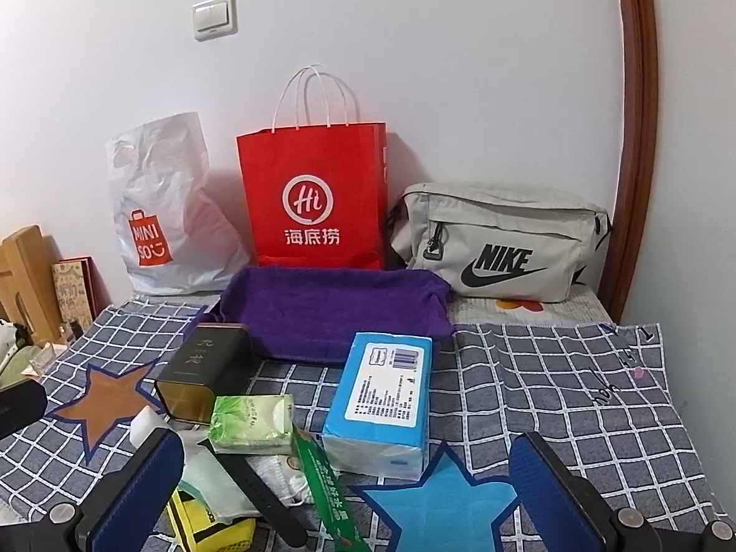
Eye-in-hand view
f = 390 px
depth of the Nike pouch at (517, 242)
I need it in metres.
0.558 metres from the camera.
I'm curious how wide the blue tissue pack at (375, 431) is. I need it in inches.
Close to 3.5 inches.
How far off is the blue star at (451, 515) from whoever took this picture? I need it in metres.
0.295 metres, roughly.
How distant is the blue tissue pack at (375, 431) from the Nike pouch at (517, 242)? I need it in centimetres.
Around 40.5 centimetres, point to point.
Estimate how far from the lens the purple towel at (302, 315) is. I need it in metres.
About 0.592 metres.
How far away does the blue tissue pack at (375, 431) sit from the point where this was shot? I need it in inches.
Roughly 12.7 inches.
